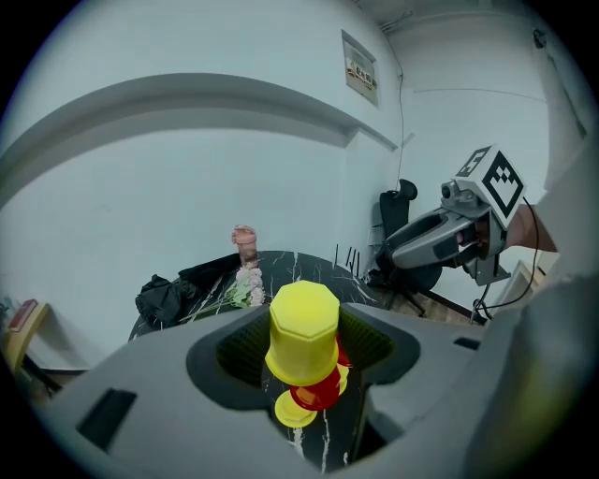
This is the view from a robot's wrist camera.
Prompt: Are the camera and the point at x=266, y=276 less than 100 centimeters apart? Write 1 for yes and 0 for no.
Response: 1

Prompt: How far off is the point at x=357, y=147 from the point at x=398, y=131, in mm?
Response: 693

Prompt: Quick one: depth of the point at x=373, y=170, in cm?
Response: 102.3

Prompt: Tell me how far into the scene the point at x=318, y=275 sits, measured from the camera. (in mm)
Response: 546

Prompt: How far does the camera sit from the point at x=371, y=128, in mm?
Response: 787

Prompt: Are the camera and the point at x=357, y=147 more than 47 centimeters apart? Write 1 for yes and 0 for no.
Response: 1

